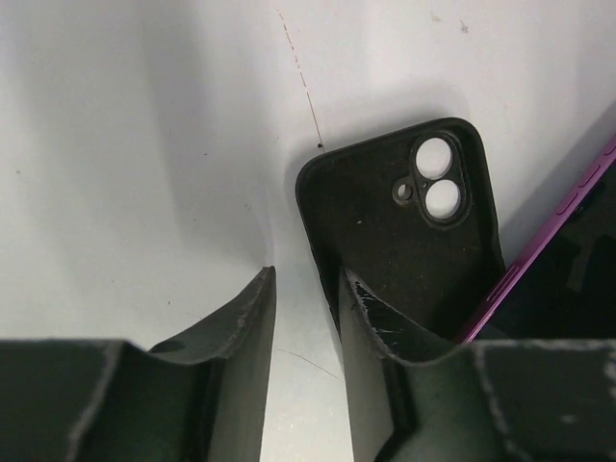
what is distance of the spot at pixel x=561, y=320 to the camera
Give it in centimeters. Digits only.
15.0
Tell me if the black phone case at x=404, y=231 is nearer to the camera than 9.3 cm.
no
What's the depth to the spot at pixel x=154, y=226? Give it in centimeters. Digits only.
14.5
